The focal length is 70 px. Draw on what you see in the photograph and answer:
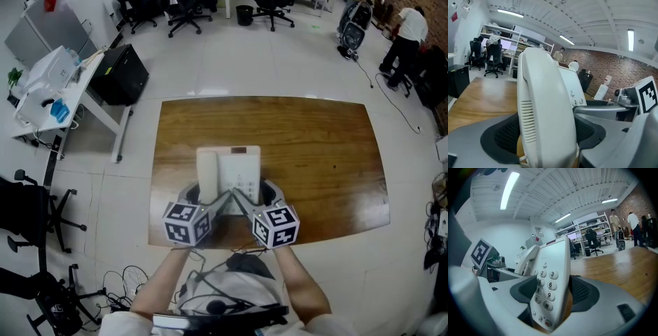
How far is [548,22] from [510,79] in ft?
10.651

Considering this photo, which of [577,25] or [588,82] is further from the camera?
[588,82]

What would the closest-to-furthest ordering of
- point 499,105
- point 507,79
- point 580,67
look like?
point 499,105 → point 507,79 → point 580,67

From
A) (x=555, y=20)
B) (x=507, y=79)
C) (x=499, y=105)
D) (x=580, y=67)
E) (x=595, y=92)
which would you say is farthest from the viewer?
(x=580, y=67)

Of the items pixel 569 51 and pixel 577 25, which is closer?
pixel 577 25

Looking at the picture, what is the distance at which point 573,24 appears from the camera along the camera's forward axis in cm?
208.5

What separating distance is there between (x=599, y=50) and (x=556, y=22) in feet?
8.619

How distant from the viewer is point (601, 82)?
2.875 m

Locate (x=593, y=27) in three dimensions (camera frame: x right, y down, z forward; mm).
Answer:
(1677, -2178, 1891)

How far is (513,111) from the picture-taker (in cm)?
21.8

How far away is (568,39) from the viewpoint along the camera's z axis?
3231 millimetres

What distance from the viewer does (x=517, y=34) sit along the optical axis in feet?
7.944

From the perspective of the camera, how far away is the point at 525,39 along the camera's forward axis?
3526mm

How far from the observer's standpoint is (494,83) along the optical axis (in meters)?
0.298

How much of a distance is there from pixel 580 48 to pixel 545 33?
7.875 ft

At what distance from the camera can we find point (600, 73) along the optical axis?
2915mm

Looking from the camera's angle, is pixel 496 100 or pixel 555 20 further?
pixel 555 20

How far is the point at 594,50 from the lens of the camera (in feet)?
10.189

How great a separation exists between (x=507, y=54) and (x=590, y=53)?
4.108 meters

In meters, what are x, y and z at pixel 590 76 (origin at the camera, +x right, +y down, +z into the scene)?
(1.900, -0.362, 3.130)

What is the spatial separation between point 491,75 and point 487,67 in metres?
0.514

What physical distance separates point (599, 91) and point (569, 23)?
3091 millimetres

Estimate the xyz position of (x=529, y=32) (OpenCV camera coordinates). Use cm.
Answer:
(-186.6, -415.3, 419.4)
